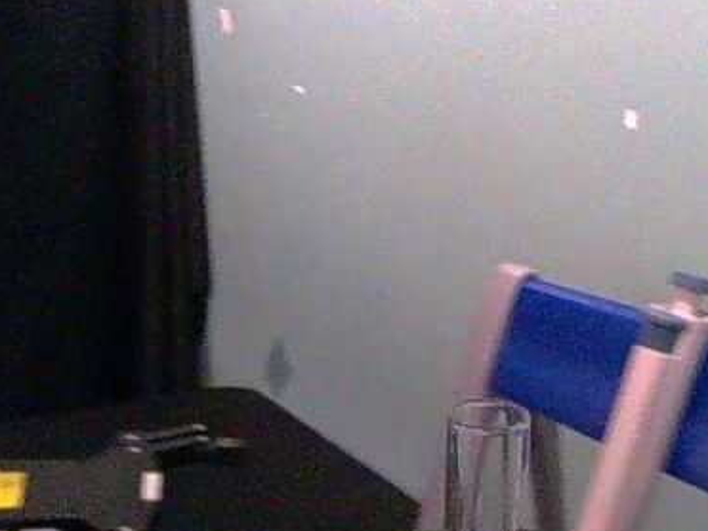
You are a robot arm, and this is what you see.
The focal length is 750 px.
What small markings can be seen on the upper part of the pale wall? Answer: Small whitish patches
Give the depth of pixel 491,117 relative to the camera. Answer: It's 584 millimetres away.
Relative to the camera, is pixel 430,60 nearer than the spot at 485,509? Yes or no? Answer: no
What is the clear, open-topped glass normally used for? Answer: Holding liquid, such as a drink
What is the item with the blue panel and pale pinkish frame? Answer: A chair
